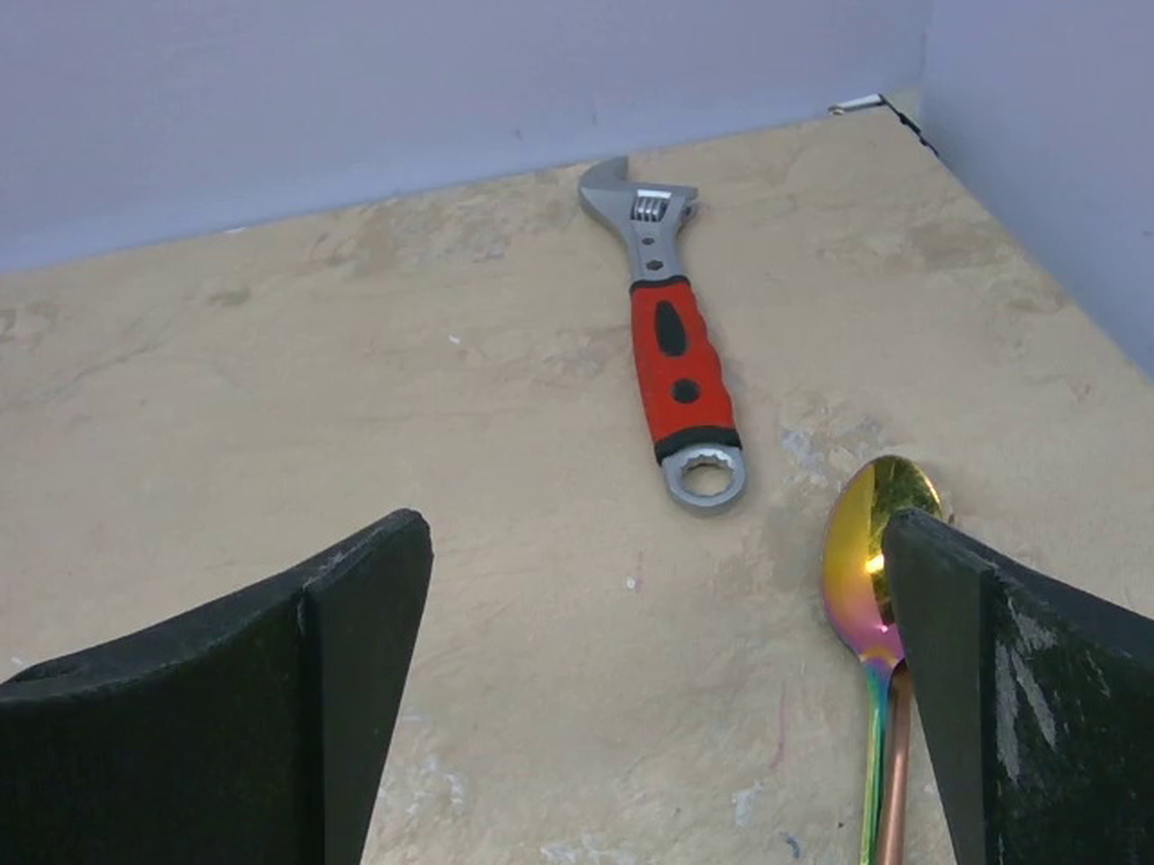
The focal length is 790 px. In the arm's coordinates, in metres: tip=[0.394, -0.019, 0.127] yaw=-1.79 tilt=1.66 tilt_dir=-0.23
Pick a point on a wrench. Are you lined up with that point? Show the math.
Wrench: at (641, 211)
Going straight down, the gripper lands at: (694, 769)
Error right in the picture ≈ -0.018 m
Error up in the picture ≈ 0.284 m
Picture right, in the arm's axes = (cos(yaw), sin(yaw)) = (cos(-1.79), sin(-1.79)) = (-0.217, -0.976)
Picture up, in the arm's axes = (-sin(yaw), cos(yaw)) = (0.976, -0.217)
Move = error right × picture right + error up × picture up = -0.018 × (-0.217, -0.976) + 0.284 × (0.976, -0.217) = (0.281, -0.044) m
Goal = tip + move = (0.394, -0.019) + (0.281, -0.044) = (0.675, -0.063) m
Length of the move = √(0.281² + (-0.044)²) = 0.284 m
Lined up (within 0.02 m)? 0.284 ≥ 0.02, so no
